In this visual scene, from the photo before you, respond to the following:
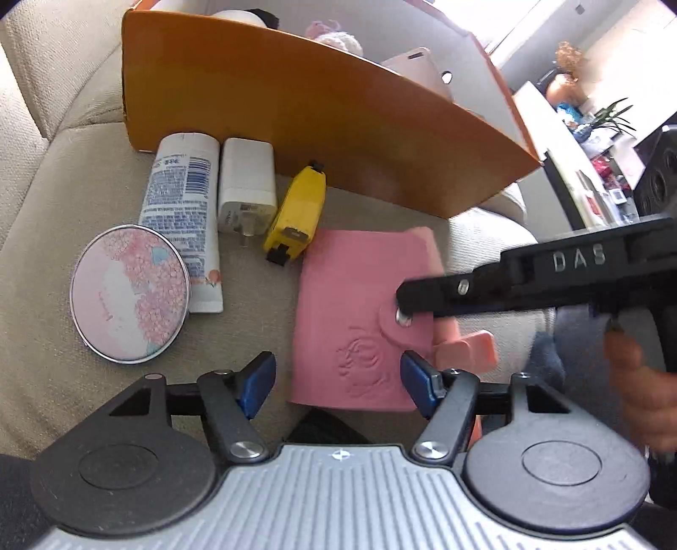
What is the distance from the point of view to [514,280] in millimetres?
108

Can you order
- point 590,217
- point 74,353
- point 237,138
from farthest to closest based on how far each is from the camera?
1. point 590,217
2. point 237,138
3. point 74,353

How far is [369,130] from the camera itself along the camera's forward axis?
0.576 feet

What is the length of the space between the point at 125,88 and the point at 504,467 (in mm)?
225

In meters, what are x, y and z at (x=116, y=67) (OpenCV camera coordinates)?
(-0.222, -0.220, 0.194)

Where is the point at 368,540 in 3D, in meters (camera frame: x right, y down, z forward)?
(0.005, 0.042, 0.039)

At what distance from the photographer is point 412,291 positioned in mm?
154

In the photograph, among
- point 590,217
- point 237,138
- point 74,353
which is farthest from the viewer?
point 590,217

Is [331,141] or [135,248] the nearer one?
[135,248]

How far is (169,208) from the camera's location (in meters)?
0.153

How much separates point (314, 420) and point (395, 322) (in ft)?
0.226

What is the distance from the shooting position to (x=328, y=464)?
5.9 centimetres

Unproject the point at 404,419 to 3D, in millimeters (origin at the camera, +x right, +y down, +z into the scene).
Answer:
(42, 85, 185)

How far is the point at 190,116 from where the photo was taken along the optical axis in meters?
0.153

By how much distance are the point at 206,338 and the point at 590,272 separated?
0.176m

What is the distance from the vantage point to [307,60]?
126 millimetres

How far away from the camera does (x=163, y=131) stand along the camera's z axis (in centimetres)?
16.1

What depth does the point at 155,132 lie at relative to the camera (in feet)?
0.524

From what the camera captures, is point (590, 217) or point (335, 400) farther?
point (590, 217)

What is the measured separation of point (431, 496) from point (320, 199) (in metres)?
0.150

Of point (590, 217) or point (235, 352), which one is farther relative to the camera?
point (590, 217)

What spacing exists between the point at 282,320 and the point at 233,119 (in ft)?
0.407
